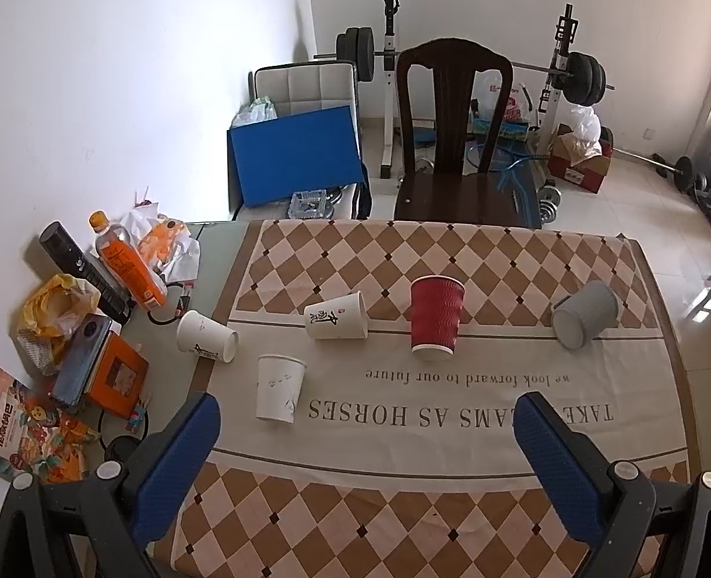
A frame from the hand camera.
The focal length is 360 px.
The surface at (381, 179) is how far from the camera?
Answer: Approx. 198 centimeters
For this image, determine the depth of the surface at (375, 13).
Answer: Approx. 170 centimeters
Estimate how far from the lens the surface at (320, 368) is.
Answer: Approx. 54 centimeters
If you measured straight from the surface at (208, 546) to the surface at (602, 138) with a ruler, what would you get?
Answer: Approx. 268 centimeters
In terms of depth, which comes first from the camera: the surface at (208, 546) or the surface at (498, 61)?
Answer: The surface at (208, 546)
